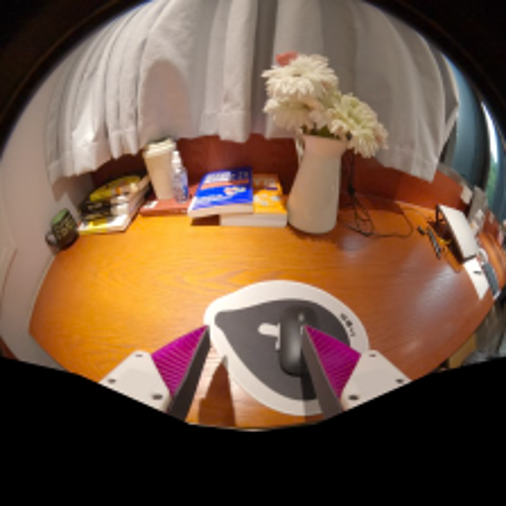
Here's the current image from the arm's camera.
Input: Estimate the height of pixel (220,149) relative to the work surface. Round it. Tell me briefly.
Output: Its height is 12 centimetres.
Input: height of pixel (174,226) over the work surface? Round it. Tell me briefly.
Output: Its height is 0 centimetres.
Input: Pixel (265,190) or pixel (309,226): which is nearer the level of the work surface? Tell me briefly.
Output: Pixel (309,226) is lower.
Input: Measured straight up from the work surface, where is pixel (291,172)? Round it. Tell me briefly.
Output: Its height is 5 centimetres.
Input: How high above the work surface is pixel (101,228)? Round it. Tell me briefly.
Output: Its height is 2 centimetres.
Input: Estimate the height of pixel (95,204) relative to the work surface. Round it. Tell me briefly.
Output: It's 7 centimetres up.
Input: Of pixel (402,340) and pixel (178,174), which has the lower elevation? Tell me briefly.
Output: It's pixel (402,340).
